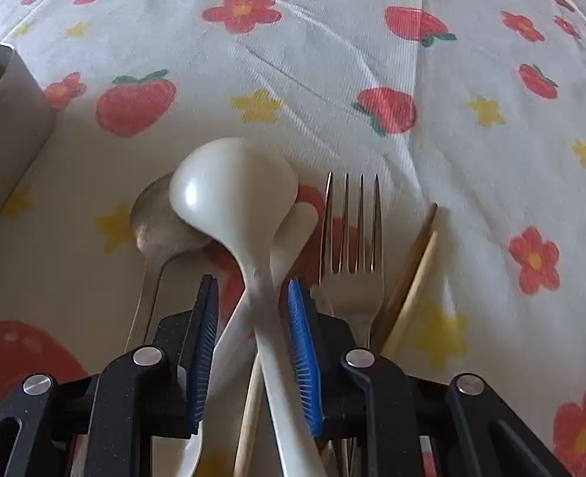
<question>Give me the depth of the spot at <15, 91>. (in mm) Digits only.</question>
<answer>135</answer>
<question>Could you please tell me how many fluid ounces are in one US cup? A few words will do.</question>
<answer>Eight fluid ounces</answer>
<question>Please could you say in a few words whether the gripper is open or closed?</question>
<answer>Partly open</answer>
<question>How far are the spot at <363, 403> and the spot at <71, 207> from each other? (in mm) Digits only.</question>
<answer>158</answer>
<question>Tell me the distance between the white spoon at pixel <250, 225> and the spot at <15, 91>. (in mm) Digits only.</question>
<answer>143</answer>
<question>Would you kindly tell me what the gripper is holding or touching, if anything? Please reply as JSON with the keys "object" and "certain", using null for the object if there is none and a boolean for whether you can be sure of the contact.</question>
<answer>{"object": "white spoon", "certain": false}</answer>
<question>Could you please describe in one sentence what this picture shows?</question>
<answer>A dark gripper is positioned over a white spoon, with a metal spoon, a fork and some thin sticks nearby on a white tablecloth printed with strawberries and flowers.</answer>
